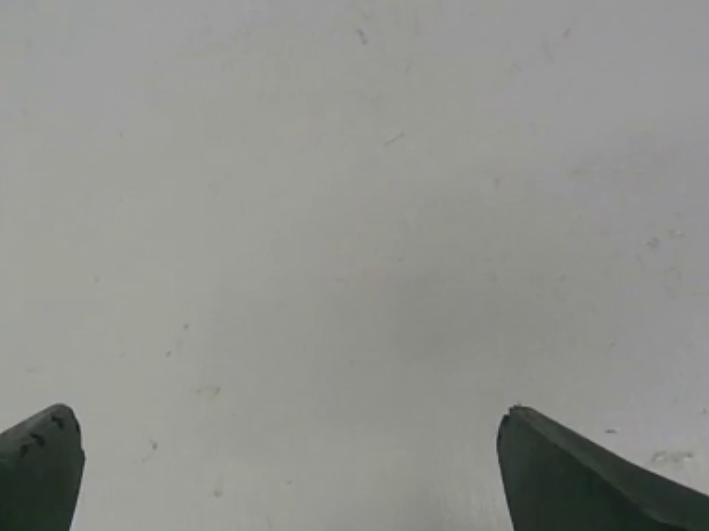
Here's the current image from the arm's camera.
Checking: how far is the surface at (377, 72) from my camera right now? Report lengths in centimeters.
39.3
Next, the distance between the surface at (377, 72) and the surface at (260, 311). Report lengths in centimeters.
14.0
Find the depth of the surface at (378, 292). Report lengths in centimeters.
34.9
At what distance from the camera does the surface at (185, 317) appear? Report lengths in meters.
0.362
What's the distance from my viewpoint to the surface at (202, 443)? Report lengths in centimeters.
33.6
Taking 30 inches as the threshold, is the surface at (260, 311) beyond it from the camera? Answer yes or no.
no
